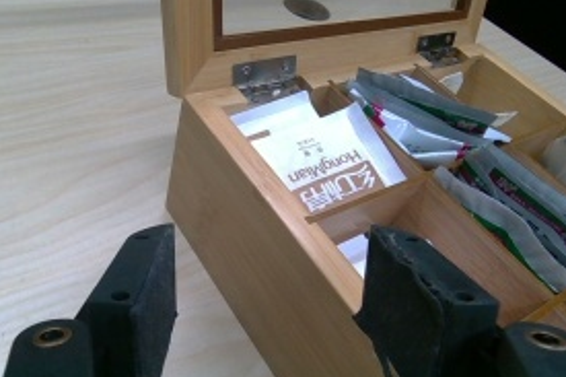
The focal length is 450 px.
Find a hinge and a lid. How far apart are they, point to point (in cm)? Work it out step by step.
Hinge: at (262, 79), depth ~ 21.4 cm
Lid: at (336, 27), depth ~ 23.3 cm
Gap across the image ~ 5.2 cm
Depth gap = 23.3 - 21.4 = 1.9 cm
Distance = sqrt(gap across the image**2 + depth gap**2) = sqrt(5.2**2 + 1.9**2) = 5.5 cm
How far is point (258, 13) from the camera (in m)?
0.422
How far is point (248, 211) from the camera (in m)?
0.179
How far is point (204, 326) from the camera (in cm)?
21.1
